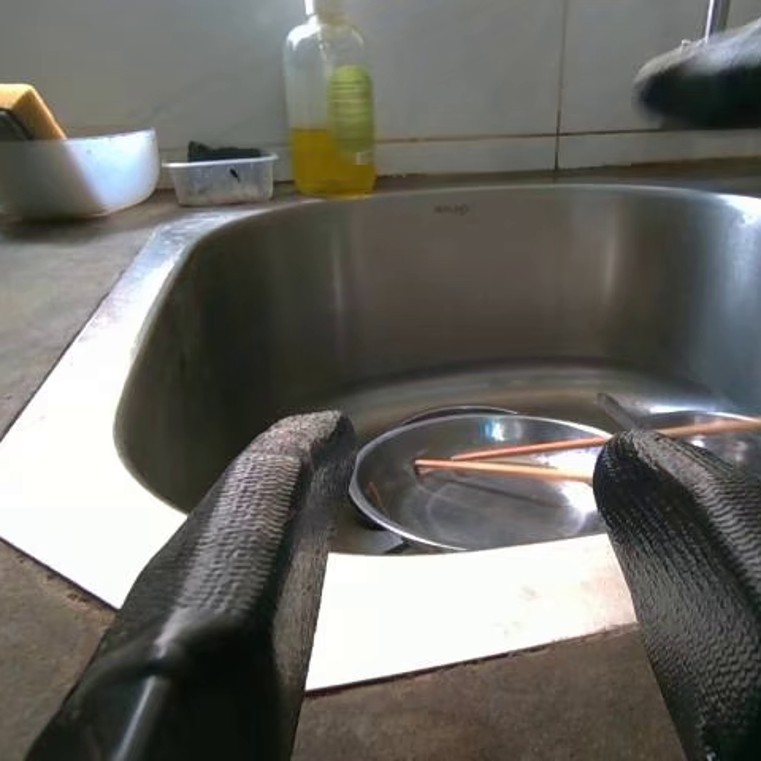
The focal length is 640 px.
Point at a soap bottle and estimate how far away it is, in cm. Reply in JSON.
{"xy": [327, 80], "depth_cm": 49.4}
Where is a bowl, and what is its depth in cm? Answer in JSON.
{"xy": [73, 178], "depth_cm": 43.5}
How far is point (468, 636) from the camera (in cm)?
11.2
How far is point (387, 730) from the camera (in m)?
0.10
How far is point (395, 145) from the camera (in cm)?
58.7
